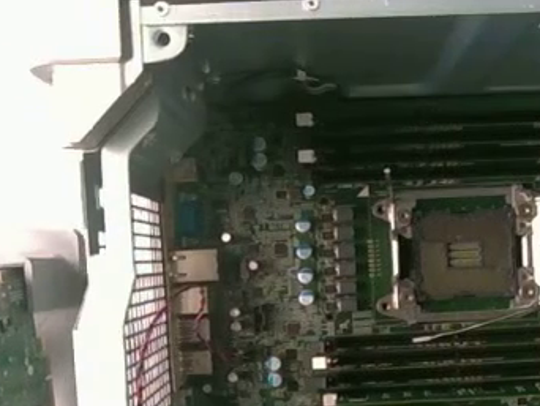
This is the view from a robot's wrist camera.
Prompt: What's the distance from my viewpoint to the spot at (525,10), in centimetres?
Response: That's 21.1 cm.

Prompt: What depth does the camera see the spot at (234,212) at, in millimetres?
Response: Around 364 mm.

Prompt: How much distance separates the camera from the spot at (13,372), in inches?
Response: Its depth is about 12.9 in.

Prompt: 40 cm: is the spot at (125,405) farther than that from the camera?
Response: Nope.

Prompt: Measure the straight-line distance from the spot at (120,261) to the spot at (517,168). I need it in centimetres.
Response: Around 23.1 cm, point to point.

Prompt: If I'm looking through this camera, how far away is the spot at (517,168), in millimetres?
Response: I'd say 348 mm.

